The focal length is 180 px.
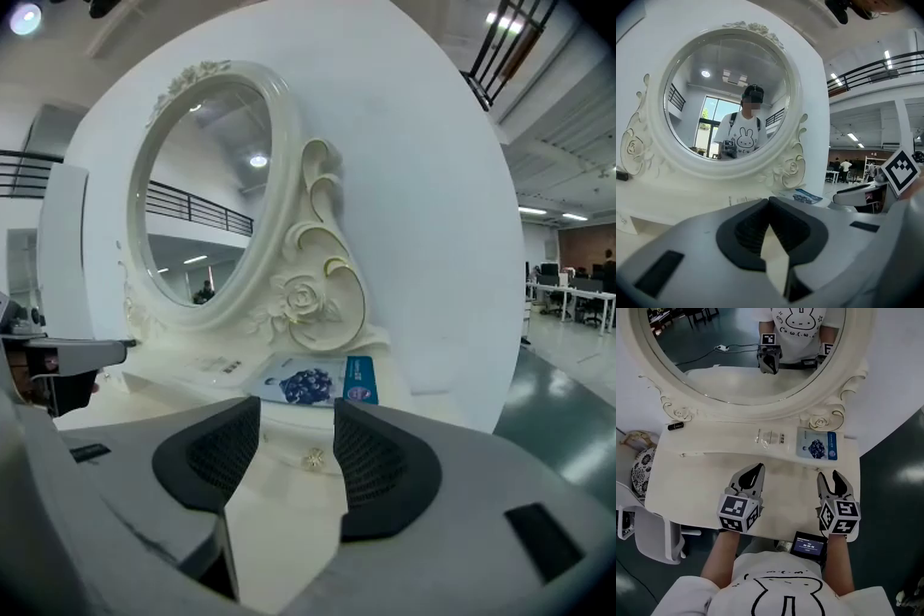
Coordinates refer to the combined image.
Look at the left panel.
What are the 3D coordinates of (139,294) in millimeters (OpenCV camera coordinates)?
(-438, -36, 361)

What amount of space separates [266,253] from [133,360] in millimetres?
434

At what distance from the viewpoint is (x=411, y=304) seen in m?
0.26

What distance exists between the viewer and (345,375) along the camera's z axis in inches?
8.28

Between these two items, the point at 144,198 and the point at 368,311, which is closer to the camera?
the point at 368,311

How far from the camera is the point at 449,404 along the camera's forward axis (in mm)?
248

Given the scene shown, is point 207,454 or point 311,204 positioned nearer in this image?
point 207,454

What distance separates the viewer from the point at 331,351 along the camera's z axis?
25.7 centimetres

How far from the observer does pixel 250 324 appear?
292 millimetres

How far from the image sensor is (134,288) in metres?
0.37

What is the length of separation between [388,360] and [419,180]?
280 mm

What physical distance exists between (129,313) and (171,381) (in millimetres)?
360

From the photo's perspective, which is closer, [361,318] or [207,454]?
[207,454]

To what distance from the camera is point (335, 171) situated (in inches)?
9.37

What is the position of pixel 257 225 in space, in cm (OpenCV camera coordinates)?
(-7.2, -12.1, 24.5)

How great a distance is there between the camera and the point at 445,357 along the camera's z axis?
0.862ft

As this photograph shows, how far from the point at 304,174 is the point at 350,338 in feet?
0.77
